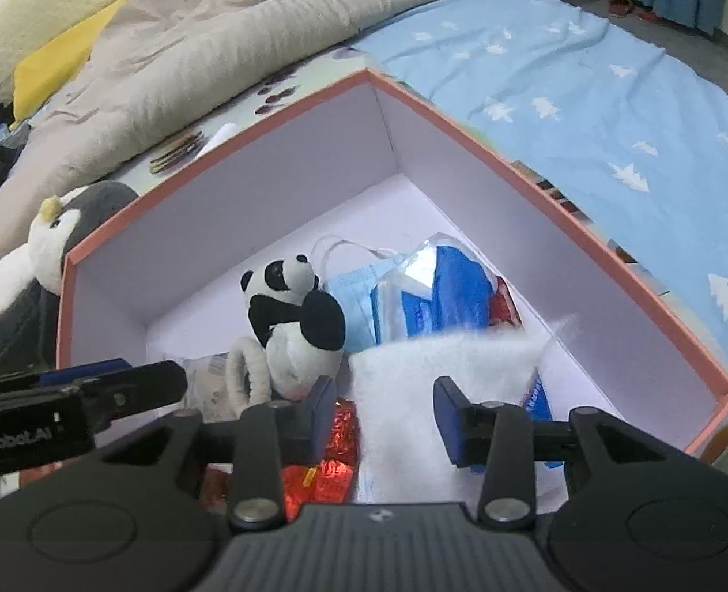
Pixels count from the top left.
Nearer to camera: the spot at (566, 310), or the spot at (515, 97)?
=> The spot at (566, 310)
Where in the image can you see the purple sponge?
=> Not visible
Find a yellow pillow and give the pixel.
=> (63, 57)
